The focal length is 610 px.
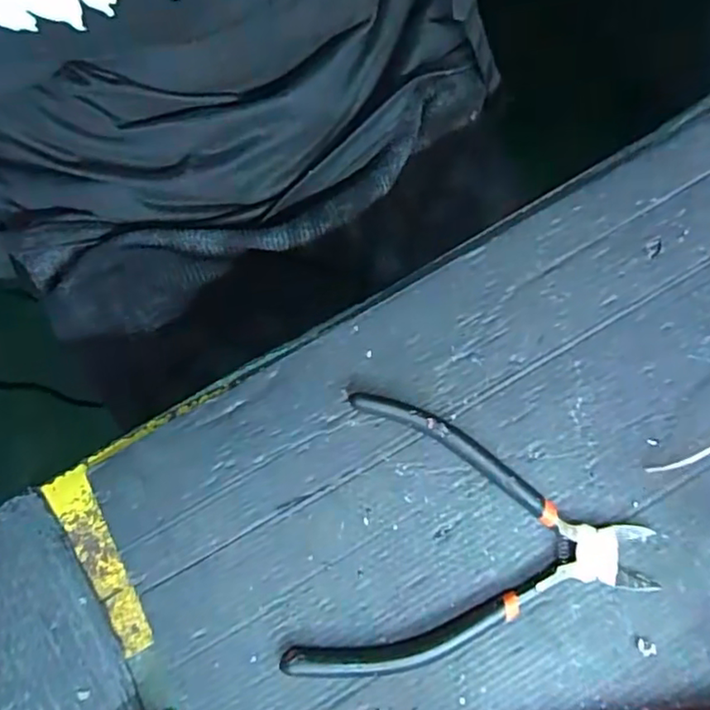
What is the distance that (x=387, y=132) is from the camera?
0.400 meters

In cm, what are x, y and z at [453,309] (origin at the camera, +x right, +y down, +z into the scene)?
(4.9, -2.3, 30.4)

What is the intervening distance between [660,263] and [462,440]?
0.138m

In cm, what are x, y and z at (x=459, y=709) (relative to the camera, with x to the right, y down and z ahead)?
(4.5, 15.3, 26.3)

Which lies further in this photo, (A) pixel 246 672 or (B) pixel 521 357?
(B) pixel 521 357

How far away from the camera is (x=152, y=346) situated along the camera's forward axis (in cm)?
37.4

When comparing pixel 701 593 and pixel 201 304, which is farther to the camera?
pixel 201 304

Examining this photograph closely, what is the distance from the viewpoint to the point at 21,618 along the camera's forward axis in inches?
10.91

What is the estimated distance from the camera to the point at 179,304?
0.374 metres

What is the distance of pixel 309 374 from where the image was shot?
0.979ft

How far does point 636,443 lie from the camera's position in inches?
11.29

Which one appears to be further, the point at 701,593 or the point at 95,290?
the point at 95,290

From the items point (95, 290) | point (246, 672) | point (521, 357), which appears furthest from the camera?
point (95, 290)

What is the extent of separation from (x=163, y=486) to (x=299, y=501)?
0.212 feet

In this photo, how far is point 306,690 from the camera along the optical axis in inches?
10.46

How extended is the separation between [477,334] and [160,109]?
0.211 meters

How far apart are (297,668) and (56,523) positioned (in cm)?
13.1

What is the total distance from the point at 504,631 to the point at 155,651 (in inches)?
6.14

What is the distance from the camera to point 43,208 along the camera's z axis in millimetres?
395

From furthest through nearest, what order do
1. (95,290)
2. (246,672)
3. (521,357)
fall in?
1. (95,290)
2. (521,357)
3. (246,672)

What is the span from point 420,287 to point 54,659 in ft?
0.794

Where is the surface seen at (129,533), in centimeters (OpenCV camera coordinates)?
(-10.5, 8.3, 28.3)

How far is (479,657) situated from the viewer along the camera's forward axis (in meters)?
0.268
